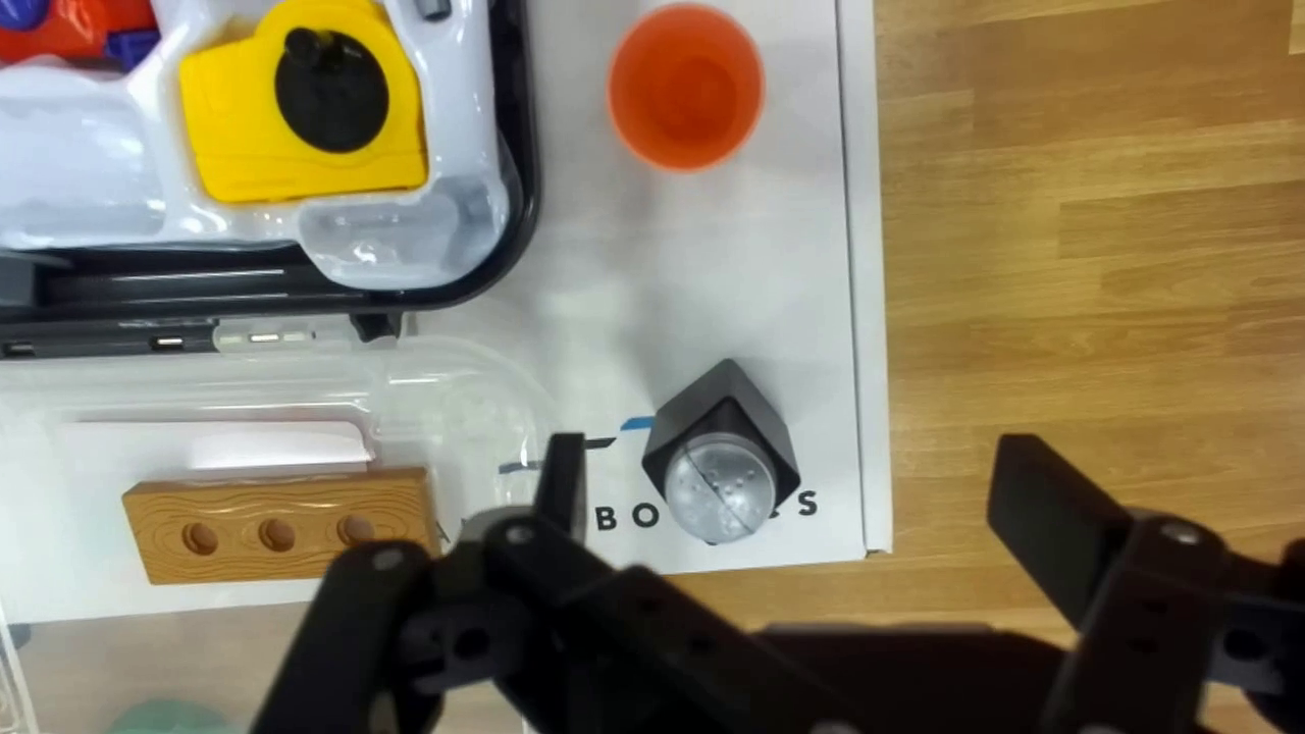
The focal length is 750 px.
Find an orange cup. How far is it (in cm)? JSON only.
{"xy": [686, 88], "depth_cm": 22.8}
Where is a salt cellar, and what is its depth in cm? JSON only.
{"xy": [721, 458], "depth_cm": 20.0}
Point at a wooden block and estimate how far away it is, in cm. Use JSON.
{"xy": [280, 526], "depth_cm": 27.5}
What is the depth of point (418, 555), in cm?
10.8
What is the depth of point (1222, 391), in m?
0.359
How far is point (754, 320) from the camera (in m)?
0.257
